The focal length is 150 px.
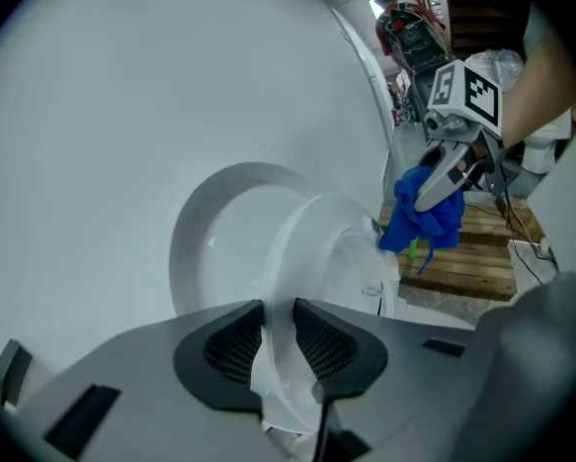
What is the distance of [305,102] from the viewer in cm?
42.4

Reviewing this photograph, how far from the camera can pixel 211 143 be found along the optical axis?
23.0cm

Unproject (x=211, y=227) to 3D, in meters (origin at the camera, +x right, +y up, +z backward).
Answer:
(-0.102, 0.005, -0.186)

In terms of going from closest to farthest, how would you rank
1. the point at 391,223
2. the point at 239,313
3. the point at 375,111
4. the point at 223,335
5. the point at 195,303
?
the point at 223,335 < the point at 239,313 < the point at 195,303 < the point at 391,223 < the point at 375,111

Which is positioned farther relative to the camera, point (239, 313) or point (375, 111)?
point (375, 111)

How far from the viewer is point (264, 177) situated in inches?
9.27

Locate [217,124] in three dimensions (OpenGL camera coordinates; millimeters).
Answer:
(-138, 212, -238)

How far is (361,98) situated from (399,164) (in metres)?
1.100

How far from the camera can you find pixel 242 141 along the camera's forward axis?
0.280m

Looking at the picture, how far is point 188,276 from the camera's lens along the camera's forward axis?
149 millimetres

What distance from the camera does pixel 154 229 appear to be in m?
0.176

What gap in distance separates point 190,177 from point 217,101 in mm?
181

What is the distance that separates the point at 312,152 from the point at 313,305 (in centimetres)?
49.2

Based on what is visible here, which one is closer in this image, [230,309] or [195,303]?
[230,309]

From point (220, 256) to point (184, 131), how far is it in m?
0.225

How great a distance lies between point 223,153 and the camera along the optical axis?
0.835 ft

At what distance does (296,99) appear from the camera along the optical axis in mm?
393

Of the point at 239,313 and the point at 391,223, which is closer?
the point at 239,313

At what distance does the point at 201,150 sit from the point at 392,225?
1.096 ft

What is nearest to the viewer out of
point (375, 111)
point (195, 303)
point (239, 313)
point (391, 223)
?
point (239, 313)

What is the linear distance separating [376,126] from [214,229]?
166.7cm

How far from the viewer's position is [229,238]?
0.200m

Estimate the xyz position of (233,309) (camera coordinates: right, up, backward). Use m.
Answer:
(-0.036, -0.053, -0.091)
